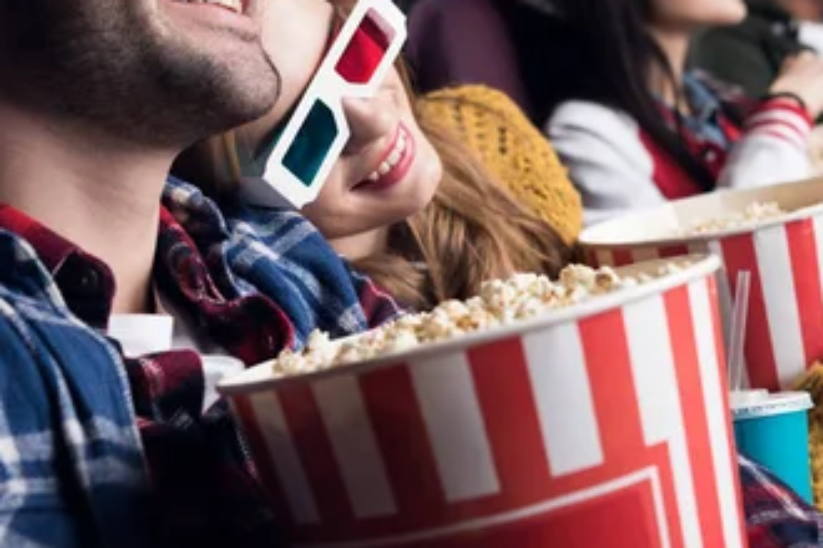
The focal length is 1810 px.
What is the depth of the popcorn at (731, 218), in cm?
140.4
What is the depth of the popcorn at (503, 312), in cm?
88.4
